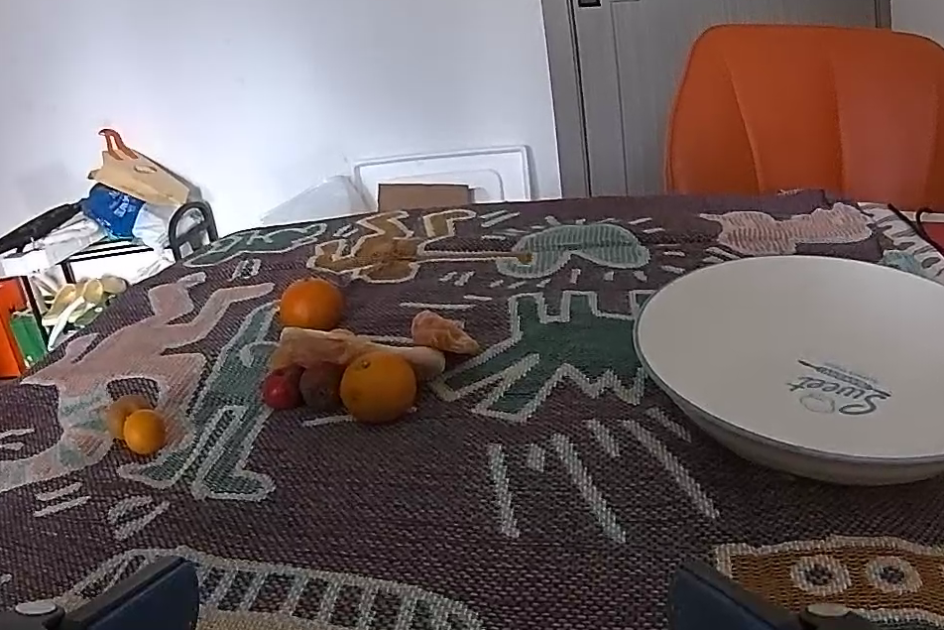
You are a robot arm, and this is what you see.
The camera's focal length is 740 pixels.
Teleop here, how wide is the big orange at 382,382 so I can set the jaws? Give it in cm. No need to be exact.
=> about 4 cm
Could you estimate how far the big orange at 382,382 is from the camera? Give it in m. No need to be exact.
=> about 0.37 m
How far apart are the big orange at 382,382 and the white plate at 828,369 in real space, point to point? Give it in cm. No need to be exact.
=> about 24 cm
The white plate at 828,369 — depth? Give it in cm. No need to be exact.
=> about 35 cm
